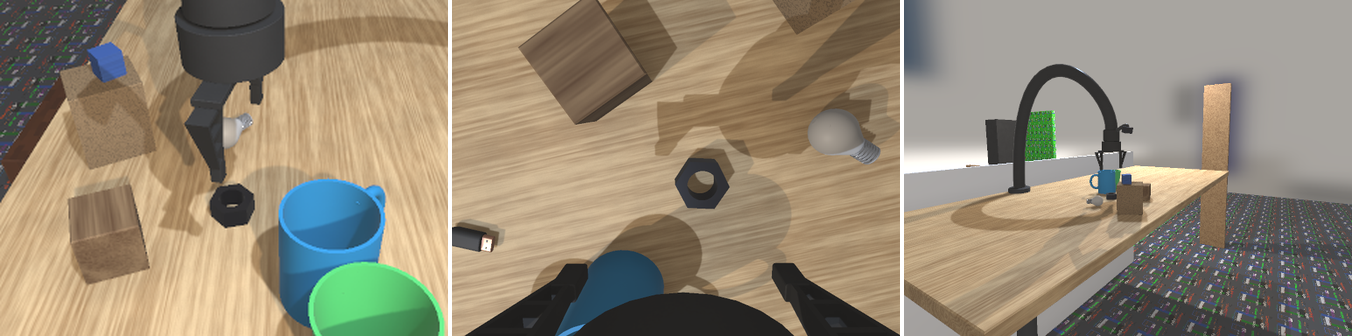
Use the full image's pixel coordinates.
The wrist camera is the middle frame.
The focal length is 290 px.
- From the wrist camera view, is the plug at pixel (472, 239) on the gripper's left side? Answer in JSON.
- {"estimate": true}
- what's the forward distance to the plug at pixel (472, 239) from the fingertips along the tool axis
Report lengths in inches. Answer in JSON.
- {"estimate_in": 3.9}
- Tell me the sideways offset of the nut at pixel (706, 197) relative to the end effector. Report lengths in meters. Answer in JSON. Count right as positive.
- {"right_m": 0.023}
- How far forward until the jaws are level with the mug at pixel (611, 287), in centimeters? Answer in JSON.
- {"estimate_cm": 5.6}
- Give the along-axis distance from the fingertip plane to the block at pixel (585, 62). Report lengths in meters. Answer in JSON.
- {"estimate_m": 0.055}
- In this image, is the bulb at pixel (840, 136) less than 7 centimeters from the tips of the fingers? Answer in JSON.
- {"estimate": false}
